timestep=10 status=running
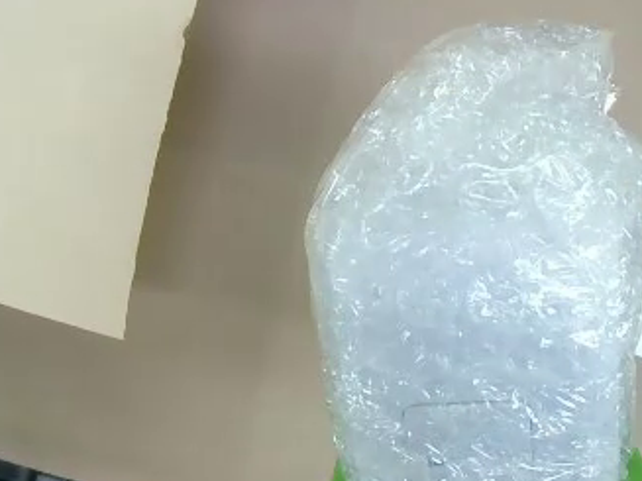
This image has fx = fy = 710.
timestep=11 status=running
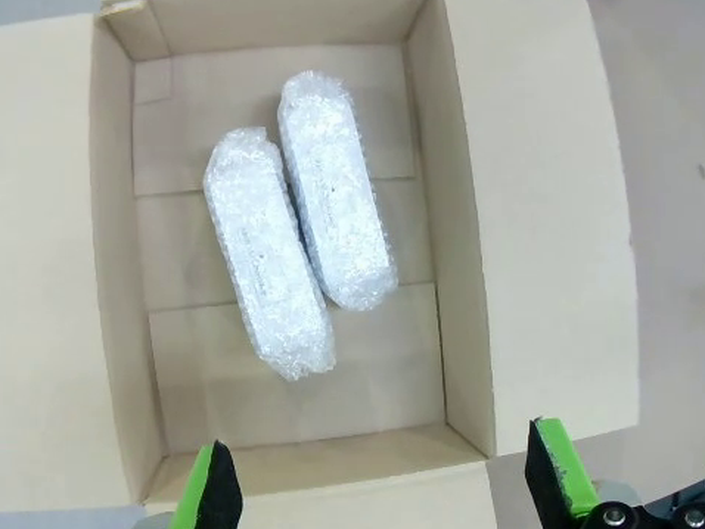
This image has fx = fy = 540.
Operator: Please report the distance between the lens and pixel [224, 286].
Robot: 0.429m.
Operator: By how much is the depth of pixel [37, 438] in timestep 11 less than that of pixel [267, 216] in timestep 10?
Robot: 0.129m.
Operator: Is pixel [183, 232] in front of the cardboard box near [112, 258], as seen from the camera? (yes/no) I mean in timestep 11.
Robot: No.
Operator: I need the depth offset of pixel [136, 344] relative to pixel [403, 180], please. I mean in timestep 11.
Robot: -0.069m.
